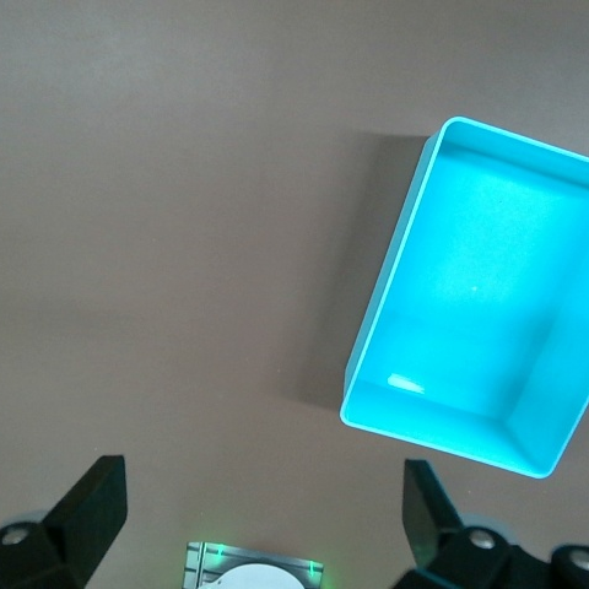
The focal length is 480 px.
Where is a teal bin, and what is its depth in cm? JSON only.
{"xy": [530, 246], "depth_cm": 54.0}
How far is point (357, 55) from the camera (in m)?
0.497
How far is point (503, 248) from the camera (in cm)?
54.3
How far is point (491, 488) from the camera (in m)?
0.628
